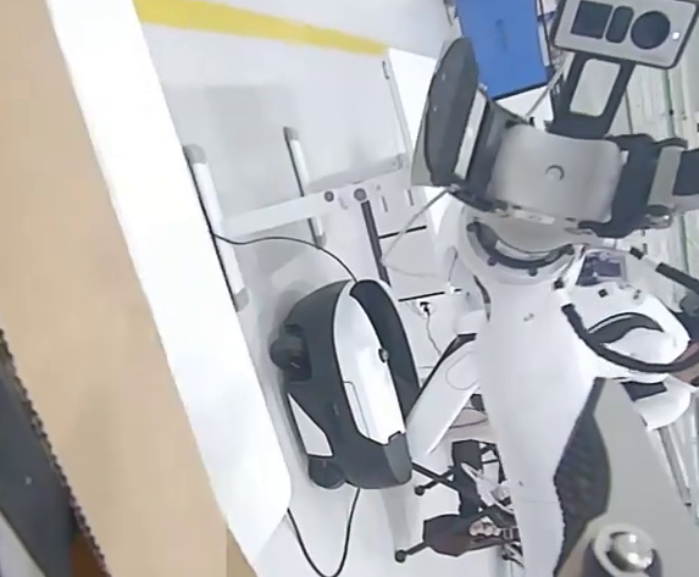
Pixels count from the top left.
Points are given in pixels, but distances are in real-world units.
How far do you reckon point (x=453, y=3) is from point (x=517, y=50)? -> It comes to 2.8 feet.
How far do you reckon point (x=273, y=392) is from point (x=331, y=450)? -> It comes to 0.9 feet.
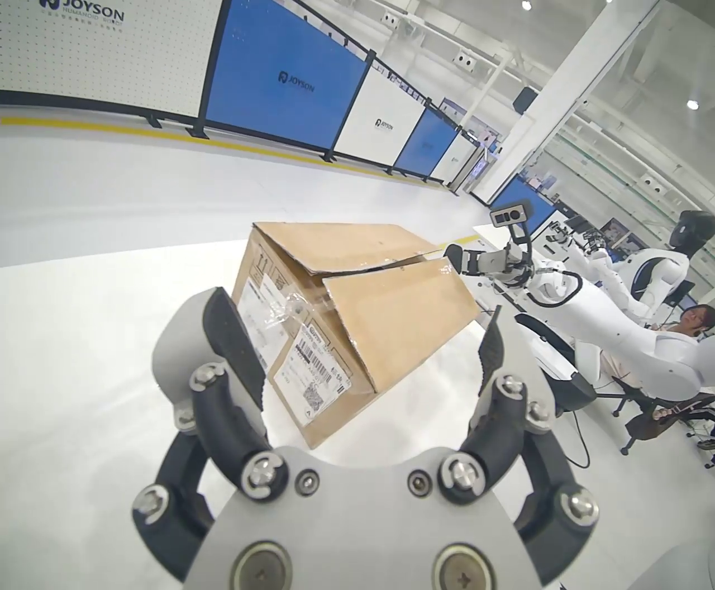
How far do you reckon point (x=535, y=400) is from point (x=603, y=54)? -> It comes to 22.5 feet.
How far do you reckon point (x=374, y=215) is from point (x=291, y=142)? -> It comes to 3.9 feet.
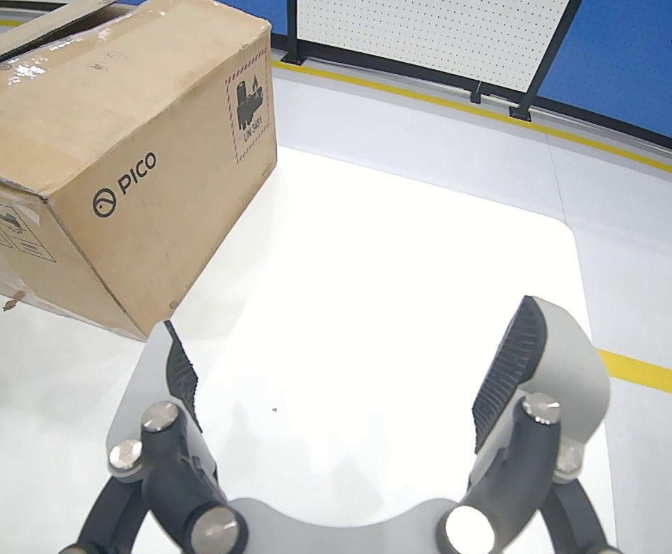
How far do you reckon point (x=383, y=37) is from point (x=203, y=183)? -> It comes to 7.5 feet.
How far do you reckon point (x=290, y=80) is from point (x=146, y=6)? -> It comes to 6.6 feet.
